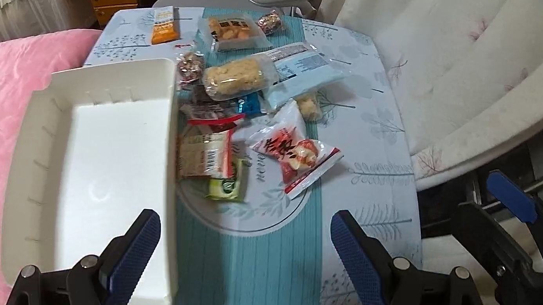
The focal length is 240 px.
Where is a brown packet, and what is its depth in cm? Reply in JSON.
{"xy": [203, 156], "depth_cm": 31.5}
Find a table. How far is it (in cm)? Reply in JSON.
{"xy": [362, 126], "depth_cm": 39.6}
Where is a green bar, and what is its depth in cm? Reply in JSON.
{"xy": [225, 189], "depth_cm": 30.8}
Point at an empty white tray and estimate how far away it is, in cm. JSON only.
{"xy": [45, 197], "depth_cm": 28.1}
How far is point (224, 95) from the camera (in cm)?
33.7
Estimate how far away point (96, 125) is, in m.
0.341
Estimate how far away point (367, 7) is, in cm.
44.6
